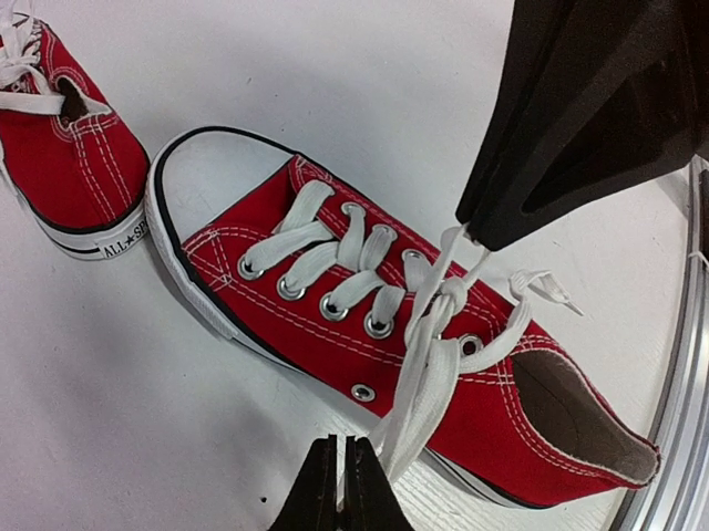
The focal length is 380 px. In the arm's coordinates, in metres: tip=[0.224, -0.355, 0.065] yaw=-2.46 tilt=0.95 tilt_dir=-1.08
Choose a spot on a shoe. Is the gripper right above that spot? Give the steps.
Shoe: at (286, 259)
Spot straight below the gripper: (310, 445)
Error right in the picture ~ -0.018 m
Error up in the picture ~ 0.062 m
Picture right, in the arm's axes = (cos(yaw), sin(yaw)) = (cos(-2.46), sin(-2.46)) = (-0.777, -0.630)
Picture up, in the arm's axes = (-sin(yaw), cos(yaw)) = (0.630, -0.777)
Move = error right * picture right + error up * picture up = -0.018 * (-0.777, -0.630) + 0.062 * (0.630, -0.777) = (0.053, -0.037) m
New position = tip + move = (0.224, -0.355) + (0.053, -0.037) = (0.277, -0.392) m
Length of the move = sqrt(0.053**2 + (-0.037)**2) = 0.065 m
Lined up (within 0.02 m)? 0.065 >= 0.02, so no
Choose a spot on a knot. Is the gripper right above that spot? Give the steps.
Knot: at (454, 287)
Spot straight below the gripper: (310, 445)
Error right in the picture ~ 0.035 m
Error up in the picture ~ 0.049 m
Picture right, in the arm's axes = (cos(yaw), sin(yaw)) = (cos(-2.46), sin(-2.46)) = (-0.777, -0.630)
Picture up, in the arm's axes = (-sin(yaw), cos(yaw)) = (0.630, -0.777)
Move = error right * picture right + error up * picture up = 0.035 * (-0.777, -0.630) + 0.049 * (0.630, -0.777) = (0.004, -0.060) m
New position = tip + move = (0.224, -0.355) + (0.004, -0.060) = (0.228, -0.415) m
Length of the move = sqrt(0.004**2 + (-0.060)**2) = 0.060 m
Lined up (within 0.02 m)? 0.060 >= 0.02, so no
